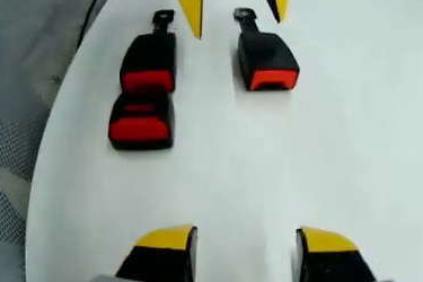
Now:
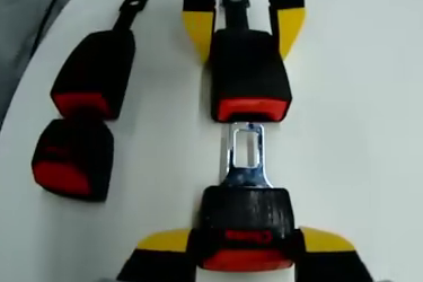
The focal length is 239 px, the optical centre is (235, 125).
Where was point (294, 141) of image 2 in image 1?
[302, 104]
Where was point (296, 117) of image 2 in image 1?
[300, 89]
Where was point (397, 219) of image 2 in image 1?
[386, 155]
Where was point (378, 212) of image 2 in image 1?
[370, 150]
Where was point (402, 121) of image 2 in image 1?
[377, 91]
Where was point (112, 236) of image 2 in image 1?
[179, 177]
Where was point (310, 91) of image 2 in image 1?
[309, 78]
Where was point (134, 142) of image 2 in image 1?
[189, 109]
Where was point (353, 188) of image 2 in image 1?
[349, 133]
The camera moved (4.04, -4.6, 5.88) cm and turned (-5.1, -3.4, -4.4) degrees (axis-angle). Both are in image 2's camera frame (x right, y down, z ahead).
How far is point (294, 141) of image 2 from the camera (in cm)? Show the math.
In image 1: (302, 104)
Lens distortion: small
Corrected for the turn = (302, 104) rotated by (5.1, 3.4, 4.4) degrees = (321, 88)
Disparity in y = 88 - 141 = -53 px
Pixels from centre = 88 - 125 = -37 px
Depth = (focal length × move down - pixels from centre × move ahead) / disparity = (239 × (-4.6) - (-37) × 5.88) / (-53) = (-1099.4 - (-217.56)) / (-53) = -881.84 / (-53) = 16.6 cm
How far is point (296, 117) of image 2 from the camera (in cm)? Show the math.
In image 1: (300, 89)
Lens distortion: small
Corrected for the turn = (300, 89) rotated by (5.1, 3.4, 4.4) degrees = (320, 72)
Disparity in y = 72 - 117 = -45 px
Pixels from centre = 72 - 125 = -53 px
Depth = (focal length × move down - pixels from centre × move ahead) / disparity = (239 × (-4.6) - (-53) × 5.88) / (-45) = (-1099.4 - (-311.64)) / (-45) = -787.76 / (-45) = 17.5 cm
